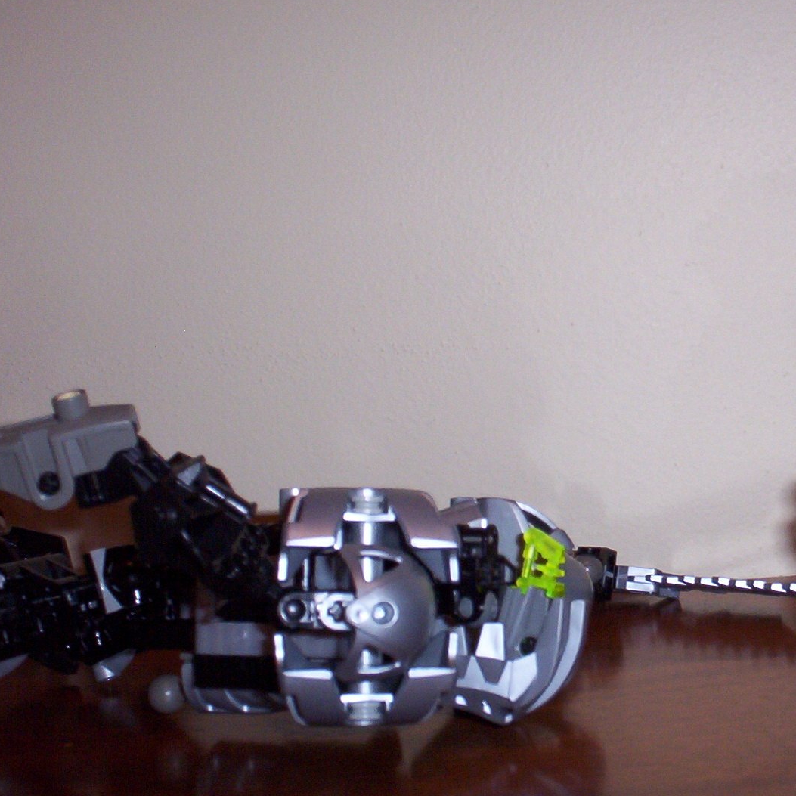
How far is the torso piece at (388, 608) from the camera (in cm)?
42.5
